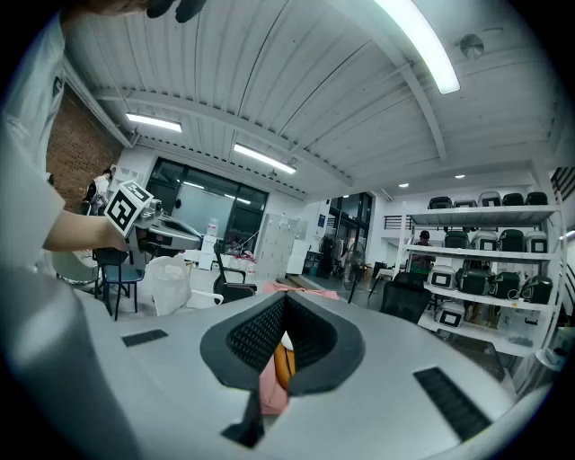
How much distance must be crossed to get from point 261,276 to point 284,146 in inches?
123.28

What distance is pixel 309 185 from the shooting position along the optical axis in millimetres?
3881

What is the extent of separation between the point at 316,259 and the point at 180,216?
458.7 centimetres

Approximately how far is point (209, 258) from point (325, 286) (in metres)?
3.056

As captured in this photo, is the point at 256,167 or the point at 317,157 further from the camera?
the point at 256,167

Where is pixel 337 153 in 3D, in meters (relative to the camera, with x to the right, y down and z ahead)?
(0.872, -1.340, 2.192)

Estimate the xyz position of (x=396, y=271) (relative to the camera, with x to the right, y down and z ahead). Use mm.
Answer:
(1268, 518, 1316)

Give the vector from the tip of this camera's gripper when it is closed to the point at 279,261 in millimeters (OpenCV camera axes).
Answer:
(-245, 917, 3685)

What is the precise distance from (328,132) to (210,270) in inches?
152.86

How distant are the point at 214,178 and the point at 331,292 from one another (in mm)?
4166

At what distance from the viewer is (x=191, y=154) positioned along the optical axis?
2987 millimetres

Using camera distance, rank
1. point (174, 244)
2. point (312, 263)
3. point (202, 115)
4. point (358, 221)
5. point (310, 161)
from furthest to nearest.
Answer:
point (358, 221)
point (312, 263)
point (310, 161)
point (202, 115)
point (174, 244)

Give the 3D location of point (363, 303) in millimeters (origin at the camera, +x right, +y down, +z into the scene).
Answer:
(1649, 1669, 2566)

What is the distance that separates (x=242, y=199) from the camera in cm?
403.1

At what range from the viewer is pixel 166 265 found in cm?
72.5

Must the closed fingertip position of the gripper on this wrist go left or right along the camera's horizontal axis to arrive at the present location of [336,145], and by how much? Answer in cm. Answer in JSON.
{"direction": "right", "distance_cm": 80.8}

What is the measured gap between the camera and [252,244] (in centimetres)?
412.2

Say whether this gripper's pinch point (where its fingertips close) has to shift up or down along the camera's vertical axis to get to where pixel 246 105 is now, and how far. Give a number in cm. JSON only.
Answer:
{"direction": "up", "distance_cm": 181.5}

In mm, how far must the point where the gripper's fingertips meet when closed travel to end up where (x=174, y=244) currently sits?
233

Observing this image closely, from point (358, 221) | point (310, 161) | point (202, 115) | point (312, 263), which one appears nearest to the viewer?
point (202, 115)

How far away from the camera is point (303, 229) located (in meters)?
4.372

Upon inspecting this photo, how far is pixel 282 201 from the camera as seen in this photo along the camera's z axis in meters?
4.338

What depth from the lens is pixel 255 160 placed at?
3123mm

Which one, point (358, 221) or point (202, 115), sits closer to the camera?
point (202, 115)

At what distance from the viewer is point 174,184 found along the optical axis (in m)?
3.100

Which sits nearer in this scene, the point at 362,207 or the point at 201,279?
the point at 201,279

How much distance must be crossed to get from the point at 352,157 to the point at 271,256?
303.0cm
